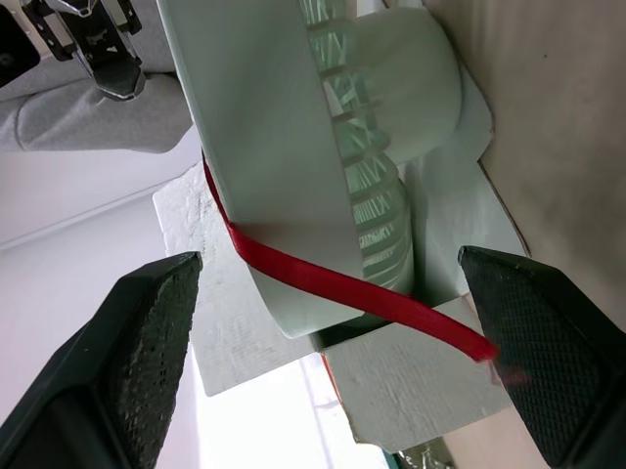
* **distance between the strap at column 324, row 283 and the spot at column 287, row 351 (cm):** 13.1
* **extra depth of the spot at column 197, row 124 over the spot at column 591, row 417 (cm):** 2.7
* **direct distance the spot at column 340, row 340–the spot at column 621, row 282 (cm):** 14.2
